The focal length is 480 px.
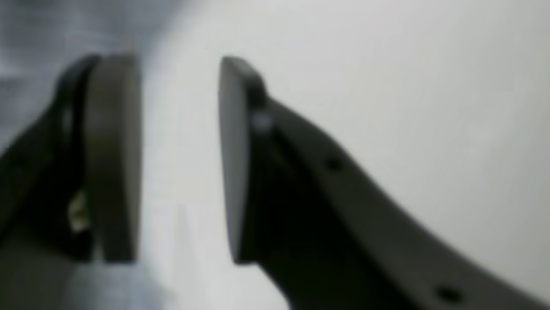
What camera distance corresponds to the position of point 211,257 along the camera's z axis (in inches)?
8.11

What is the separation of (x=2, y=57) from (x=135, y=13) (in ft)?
0.179

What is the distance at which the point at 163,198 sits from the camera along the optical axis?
19.5cm

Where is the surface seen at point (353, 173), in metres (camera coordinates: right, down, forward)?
(0.012, 0.003, 0.083)

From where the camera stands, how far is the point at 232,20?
0.186m

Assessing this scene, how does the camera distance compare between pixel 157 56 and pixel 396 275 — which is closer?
pixel 396 275

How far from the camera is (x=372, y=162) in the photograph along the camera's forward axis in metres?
0.215

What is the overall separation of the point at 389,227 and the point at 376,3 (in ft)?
0.483

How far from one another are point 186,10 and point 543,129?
0.159 meters

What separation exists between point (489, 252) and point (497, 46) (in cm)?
9.0

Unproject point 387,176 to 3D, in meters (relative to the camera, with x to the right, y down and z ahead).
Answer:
(0.045, 0.008, 0.218)

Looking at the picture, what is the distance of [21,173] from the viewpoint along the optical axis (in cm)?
7.4

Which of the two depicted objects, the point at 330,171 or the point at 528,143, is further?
the point at 528,143

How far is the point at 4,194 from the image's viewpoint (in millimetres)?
69

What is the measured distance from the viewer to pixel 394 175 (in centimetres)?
21.8

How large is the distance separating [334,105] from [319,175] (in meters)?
0.127

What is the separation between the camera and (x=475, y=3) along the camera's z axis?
209 millimetres

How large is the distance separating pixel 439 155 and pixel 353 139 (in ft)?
0.126

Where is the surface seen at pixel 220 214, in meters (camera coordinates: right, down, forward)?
(-0.024, 0.025, 0.203)

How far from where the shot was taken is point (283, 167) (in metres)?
0.088

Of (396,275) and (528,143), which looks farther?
(528,143)
